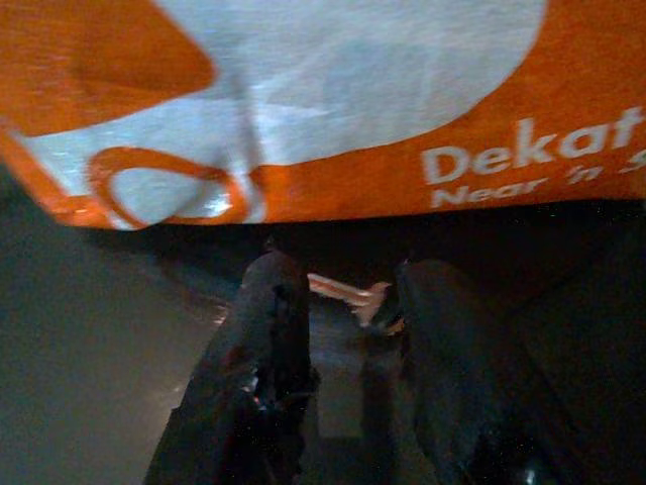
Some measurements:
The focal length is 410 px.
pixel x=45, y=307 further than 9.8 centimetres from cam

Yes

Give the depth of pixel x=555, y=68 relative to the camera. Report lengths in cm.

Depth: 9.3 centimetres.

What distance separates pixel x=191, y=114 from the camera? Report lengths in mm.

About 104 millimetres.

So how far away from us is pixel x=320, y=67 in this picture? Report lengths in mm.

Around 92 millimetres.

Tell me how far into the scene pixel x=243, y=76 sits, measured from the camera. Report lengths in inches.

Close to 3.7 inches.

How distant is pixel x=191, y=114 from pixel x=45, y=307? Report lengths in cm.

They're about 11.2 centimetres apart.

